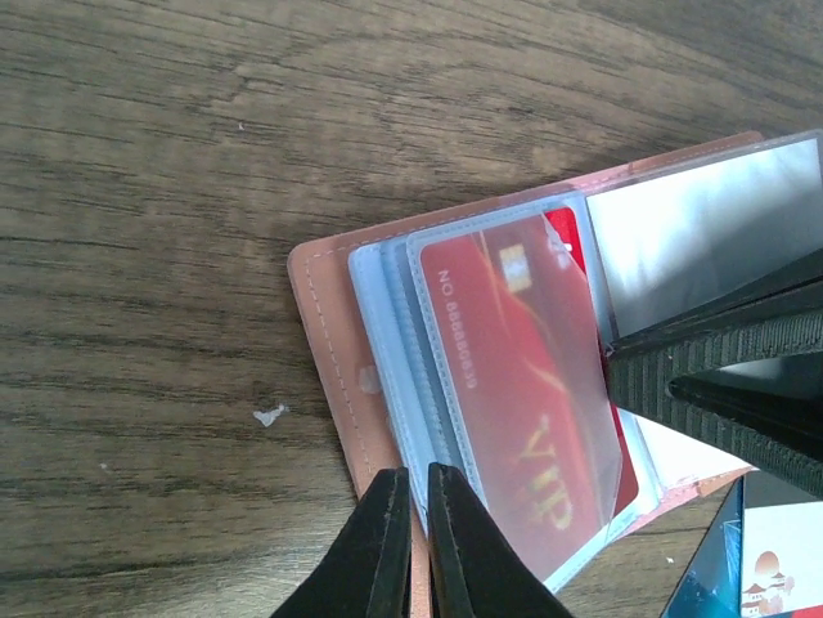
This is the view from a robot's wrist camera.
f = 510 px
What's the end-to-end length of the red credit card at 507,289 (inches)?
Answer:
3.4 in.
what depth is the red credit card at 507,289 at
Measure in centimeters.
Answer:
12.1 cm.
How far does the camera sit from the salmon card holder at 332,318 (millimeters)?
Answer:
115 mm.
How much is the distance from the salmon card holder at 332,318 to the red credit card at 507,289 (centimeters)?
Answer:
4.2 cm.
